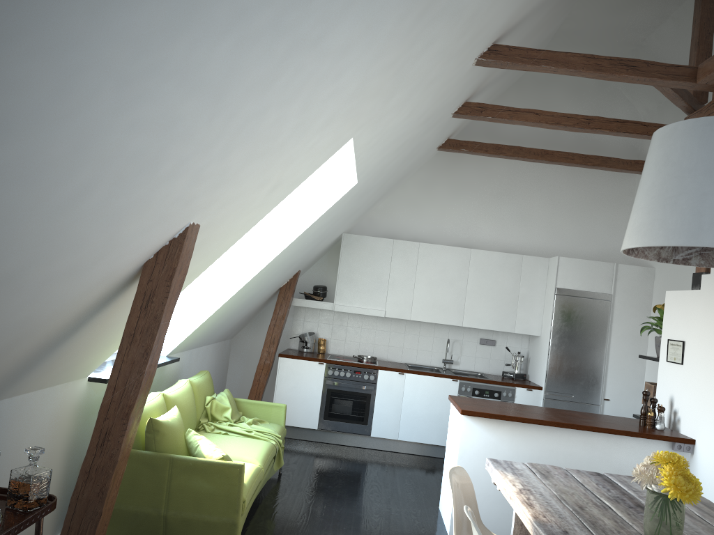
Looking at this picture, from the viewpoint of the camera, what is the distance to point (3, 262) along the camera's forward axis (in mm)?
1810

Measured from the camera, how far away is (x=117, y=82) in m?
1.51

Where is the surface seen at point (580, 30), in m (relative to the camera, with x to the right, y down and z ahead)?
(2.39, -2.54, 6.62)

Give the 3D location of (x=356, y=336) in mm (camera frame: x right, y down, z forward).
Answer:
(-4, 850, 7573)

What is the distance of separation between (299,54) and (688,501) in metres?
2.22

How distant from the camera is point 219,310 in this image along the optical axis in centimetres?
527

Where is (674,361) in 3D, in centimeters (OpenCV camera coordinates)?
(248, 73, 484)

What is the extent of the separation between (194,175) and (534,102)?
626 cm

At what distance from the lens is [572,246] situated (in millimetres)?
7581

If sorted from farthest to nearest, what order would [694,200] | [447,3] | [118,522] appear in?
[118,522]
[447,3]
[694,200]

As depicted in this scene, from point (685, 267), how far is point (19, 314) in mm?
5966

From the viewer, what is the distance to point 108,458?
2.72 metres

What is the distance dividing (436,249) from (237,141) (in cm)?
495

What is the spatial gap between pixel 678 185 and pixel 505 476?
1733 mm

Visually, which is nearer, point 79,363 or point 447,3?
point 447,3

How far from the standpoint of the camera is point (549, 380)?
265 inches

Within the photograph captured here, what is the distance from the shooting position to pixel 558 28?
6.62 meters

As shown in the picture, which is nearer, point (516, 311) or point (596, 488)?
point (596, 488)

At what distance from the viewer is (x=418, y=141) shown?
5799 mm

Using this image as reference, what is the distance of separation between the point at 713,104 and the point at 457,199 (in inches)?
129

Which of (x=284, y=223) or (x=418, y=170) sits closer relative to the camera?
(x=284, y=223)

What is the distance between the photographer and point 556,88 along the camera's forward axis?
769 centimetres

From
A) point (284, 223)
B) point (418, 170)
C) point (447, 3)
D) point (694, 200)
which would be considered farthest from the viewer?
point (418, 170)
